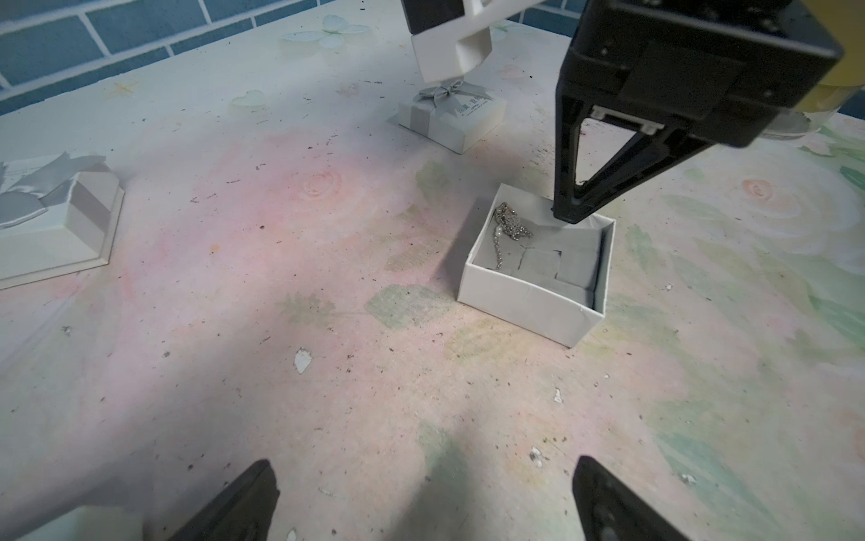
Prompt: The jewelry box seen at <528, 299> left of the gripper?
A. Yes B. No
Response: B.

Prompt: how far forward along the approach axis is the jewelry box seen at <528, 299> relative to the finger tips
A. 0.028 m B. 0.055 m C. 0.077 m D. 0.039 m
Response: C.

